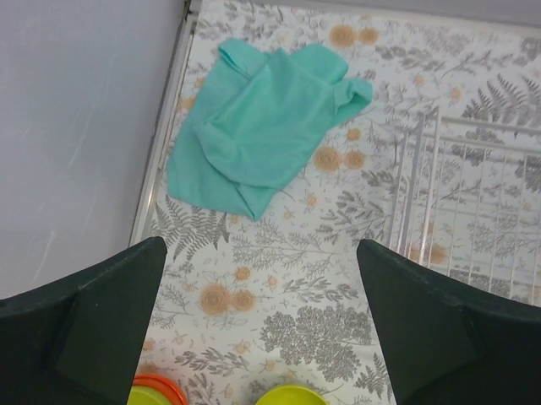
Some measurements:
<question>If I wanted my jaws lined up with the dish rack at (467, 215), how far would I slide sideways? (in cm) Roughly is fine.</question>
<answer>right: 29 centimeters</answer>
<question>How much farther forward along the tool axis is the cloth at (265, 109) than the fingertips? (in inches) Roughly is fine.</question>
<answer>about 13 inches</answer>
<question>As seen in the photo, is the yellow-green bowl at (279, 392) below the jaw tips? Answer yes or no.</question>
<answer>yes</answer>
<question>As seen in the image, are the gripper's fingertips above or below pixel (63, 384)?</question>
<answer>above</answer>
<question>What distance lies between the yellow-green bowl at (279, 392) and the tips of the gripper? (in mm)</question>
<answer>about 345 millimeters</answer>
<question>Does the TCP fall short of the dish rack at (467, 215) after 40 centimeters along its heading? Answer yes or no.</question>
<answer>no</answer>
